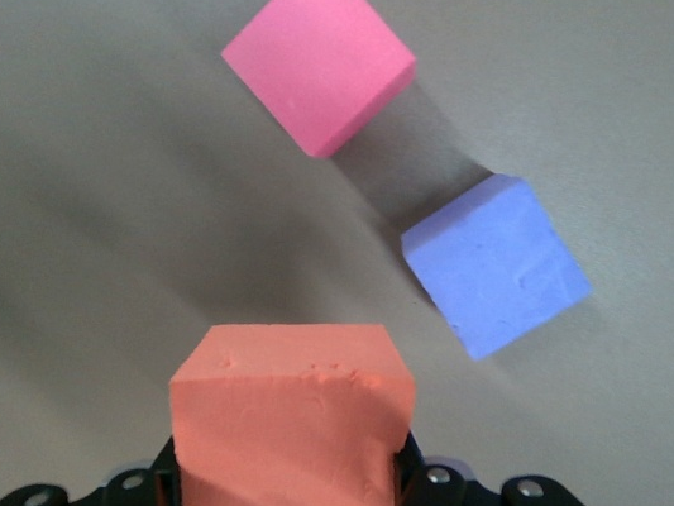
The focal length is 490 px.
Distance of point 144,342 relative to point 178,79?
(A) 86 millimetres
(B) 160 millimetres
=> (B)
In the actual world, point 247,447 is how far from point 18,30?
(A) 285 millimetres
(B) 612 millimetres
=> (A)
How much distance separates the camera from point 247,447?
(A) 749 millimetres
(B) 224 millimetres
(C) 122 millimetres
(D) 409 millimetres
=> (C)
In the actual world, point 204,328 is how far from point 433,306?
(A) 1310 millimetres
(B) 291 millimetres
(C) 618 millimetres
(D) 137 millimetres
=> (D)
